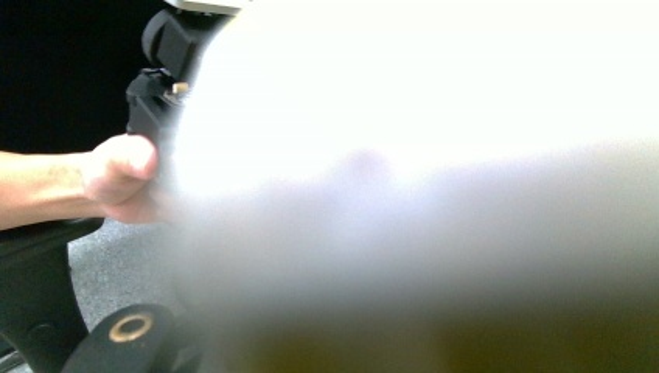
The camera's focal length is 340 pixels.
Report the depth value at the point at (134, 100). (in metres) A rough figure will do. approx. 0.18 metres
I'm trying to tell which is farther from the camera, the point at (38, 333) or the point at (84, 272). the point at (84, 272)
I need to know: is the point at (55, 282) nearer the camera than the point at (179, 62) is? no
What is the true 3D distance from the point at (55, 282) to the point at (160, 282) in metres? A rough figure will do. approx. 0.94 metres
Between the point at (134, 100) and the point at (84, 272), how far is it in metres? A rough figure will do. approx. 1.50 metres
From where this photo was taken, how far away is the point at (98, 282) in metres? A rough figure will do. approx. 1.28 metres
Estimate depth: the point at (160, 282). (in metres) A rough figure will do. approx. 1.24 metres
